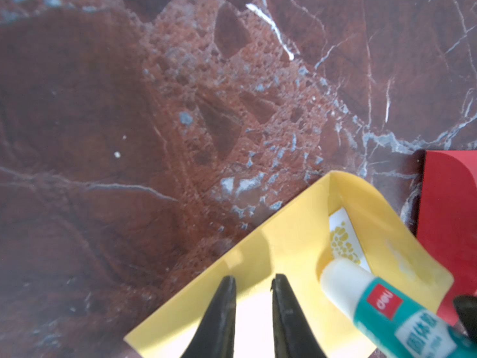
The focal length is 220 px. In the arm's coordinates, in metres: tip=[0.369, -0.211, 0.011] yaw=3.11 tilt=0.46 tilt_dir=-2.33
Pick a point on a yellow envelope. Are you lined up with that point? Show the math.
Yellow envelope: pixel (280, 246)
Where the gripper would land: (250, 279)
Offset right in the image ~ 0.016 m
Offset up in the image ~ 0.012 m
Image right, in the arm's axes = (cos(yaw), sin(yaw)) = (cos(3.11), sin(3.11)) = (-1.000, 0.032)
Image up, in the arm's axes = (-sin(yaw), cos(yaw)) = (-0.032, -1.000)
Move = offset right * image right + offset up * image up = 0.016 * (-1.000, 0.032) + 0.012 * (-0.032, -1.000) = (-0.016, -0.011) m
New position = tip + move = (0.369, -0.211) + (-0.016, -0.011) = (0.353, -0.222) m
Length of the move = sqrt((-0.016)**2 + (-0.011)**2) = 0.019 m
Lined up (within 0.02 m)? 0.019 < 0.02, so yes
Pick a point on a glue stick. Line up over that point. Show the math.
Glue stick: pixel (380, 302)
Where the gripper would land: (250, 279)
Offset right in the image ~ 0.049 m
Offset up in the image ~ -0.003 m
Image right, in the arm's axes = (cos(yaw), sin(yaw)) = (cos(3.11), sin(3.11)) = (-1.000, 0.032)
Image up, in the arm's axes = (-sin(yaw), cos(yaw)) = (-0.032, -1.000)
Move = offset right * image right + offset up * image up = 0.049 * (-1.000, 0.032) + (-0.003) * (-0.032, -1.000) = (-0.049, 0.005) m
New position = tip + move = (0.369, -0.211) + (-0.049, 0.005) = (0.320, -0.206) m
Length of the move = sqrt((-0.049)**2 + 0.005**2) = 0.049 m
Already lined up (within 0.02 m)? 0.049 >= 0.02, so no
